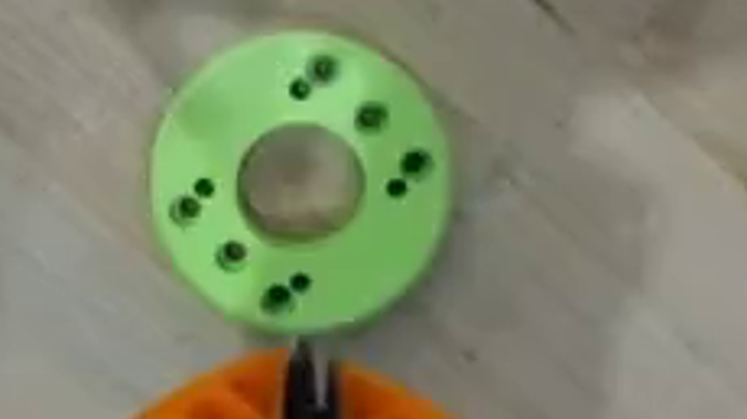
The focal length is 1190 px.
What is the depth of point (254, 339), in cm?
38.1
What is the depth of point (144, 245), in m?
0.373
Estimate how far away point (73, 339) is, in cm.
38.1
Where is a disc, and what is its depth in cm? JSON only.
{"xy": [300, 186], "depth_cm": 36.5}
